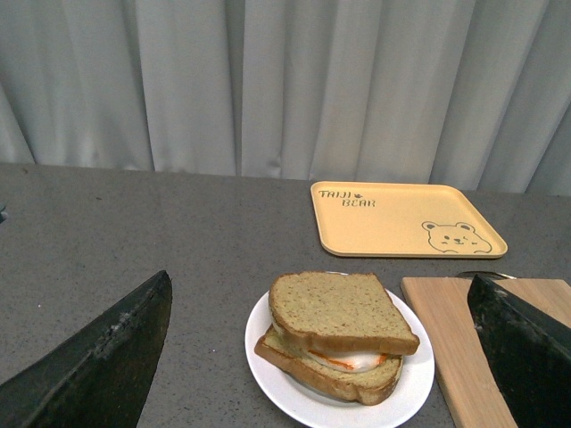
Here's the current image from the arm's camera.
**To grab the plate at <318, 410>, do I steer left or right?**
right

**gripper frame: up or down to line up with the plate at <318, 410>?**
down

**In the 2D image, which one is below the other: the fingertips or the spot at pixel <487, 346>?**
the spot at pixel <487, 346>

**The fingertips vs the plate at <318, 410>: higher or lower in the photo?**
higher

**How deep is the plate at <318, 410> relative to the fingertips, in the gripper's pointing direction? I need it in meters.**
0.114m

